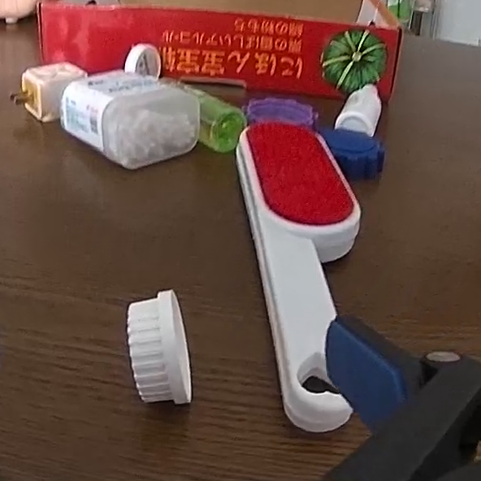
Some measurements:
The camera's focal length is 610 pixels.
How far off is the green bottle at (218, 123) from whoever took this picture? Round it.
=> 0.41 m from the camera.
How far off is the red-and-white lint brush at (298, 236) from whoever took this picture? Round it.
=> 0.28 m from the camera.
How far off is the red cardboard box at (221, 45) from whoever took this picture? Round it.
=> 0.52 m from the camera.
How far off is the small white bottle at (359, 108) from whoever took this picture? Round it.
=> 0.43 m from the camera.
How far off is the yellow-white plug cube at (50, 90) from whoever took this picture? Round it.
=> 0.46 m from the camera.
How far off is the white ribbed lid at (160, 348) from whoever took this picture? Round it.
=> 0.20 m from the camera.
